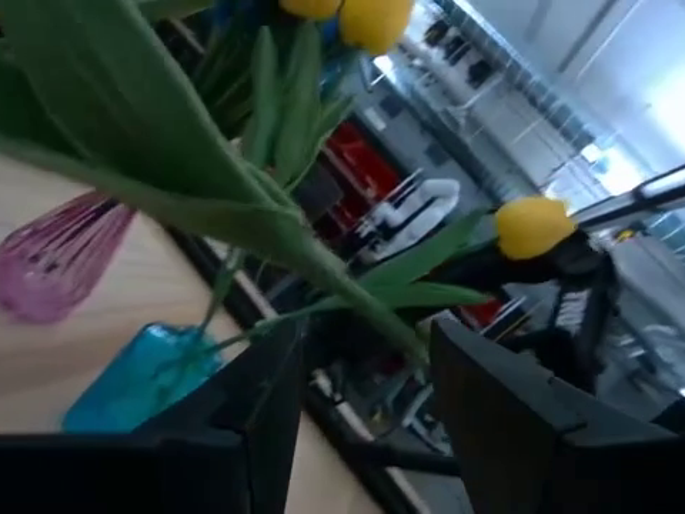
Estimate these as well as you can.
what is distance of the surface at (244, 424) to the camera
Depth: 6.0 cm.
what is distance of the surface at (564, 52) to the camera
Depth: 365.1 cm.
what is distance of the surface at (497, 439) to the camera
Depth: 7.4 cm.
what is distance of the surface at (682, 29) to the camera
Depth: 284.8 cm.
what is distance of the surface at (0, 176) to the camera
Depth: 41.2 cm.
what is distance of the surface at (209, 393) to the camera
Depth: 6.7 cm.
